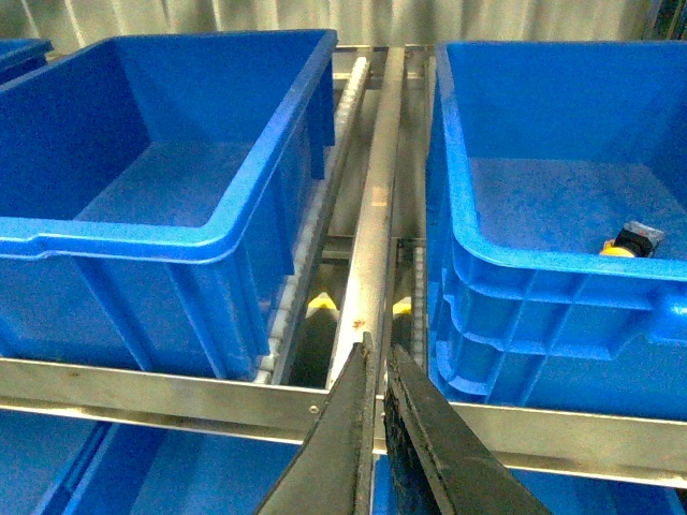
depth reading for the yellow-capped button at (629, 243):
44 cm
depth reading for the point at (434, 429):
7 cm
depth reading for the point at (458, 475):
6 cm
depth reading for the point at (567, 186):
59 cm
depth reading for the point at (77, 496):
63 cm
